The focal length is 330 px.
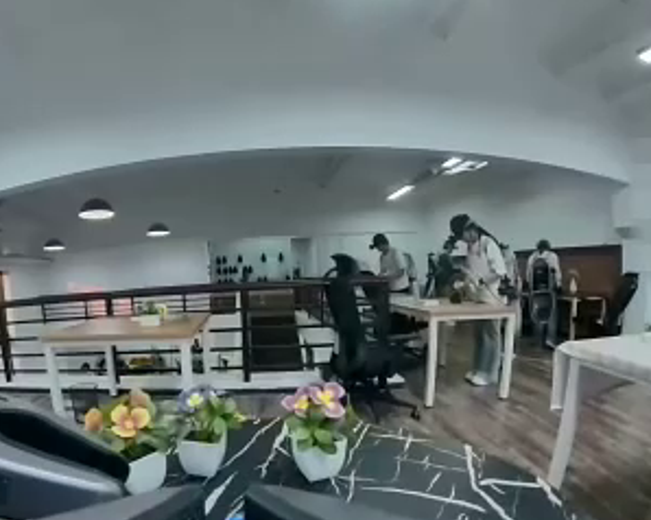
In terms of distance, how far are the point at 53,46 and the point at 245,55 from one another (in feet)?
5.37

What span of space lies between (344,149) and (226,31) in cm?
135.2

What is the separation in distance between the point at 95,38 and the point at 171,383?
3.17 meters

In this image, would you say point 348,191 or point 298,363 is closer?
point 298,363

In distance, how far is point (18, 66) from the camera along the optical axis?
1.95 metres

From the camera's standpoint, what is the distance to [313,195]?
4.53 m

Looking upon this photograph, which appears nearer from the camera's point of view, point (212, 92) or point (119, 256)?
point (212, 92)

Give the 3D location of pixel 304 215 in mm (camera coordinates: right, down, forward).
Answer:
(-267, -605, 4555)

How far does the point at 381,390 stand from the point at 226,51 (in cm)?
288.4

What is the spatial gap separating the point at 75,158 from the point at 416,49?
3088 mm

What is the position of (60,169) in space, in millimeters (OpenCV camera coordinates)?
(-2166, -888, 2228)

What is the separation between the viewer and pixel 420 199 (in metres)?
5.17

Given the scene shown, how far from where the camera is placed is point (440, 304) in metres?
2.84

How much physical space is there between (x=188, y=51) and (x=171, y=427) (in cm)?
288.1

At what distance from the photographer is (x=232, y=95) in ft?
8.30

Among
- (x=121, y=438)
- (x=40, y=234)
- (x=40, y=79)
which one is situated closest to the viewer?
(x=121, y=438)

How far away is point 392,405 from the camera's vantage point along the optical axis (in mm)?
2393

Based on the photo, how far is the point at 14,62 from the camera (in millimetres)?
1925

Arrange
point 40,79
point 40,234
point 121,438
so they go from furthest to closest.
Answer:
point 40,234 → point 40,79 → point 121,438

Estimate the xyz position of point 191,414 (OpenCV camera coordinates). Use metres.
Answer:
(-0.187, 0.223, 0.415)

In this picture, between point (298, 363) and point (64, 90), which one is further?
point (298, 363)

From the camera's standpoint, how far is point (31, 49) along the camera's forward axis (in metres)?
1.94

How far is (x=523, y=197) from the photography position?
4.99 m
